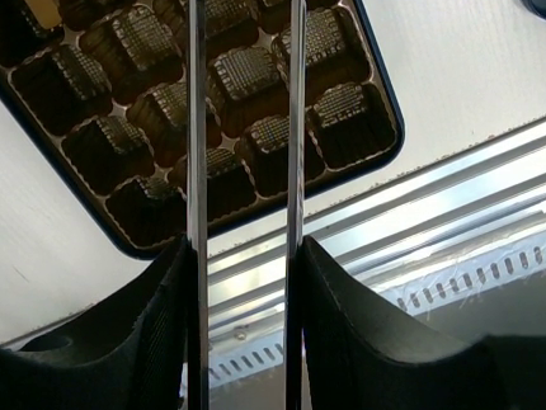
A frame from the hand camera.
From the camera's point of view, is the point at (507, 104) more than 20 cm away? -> Yes.
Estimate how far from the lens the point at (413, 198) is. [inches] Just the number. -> 14.2
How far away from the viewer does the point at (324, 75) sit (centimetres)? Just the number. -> 28.6
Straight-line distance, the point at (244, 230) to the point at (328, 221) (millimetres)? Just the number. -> 62
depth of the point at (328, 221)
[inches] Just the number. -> 14.5
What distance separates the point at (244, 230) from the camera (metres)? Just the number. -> 0.370
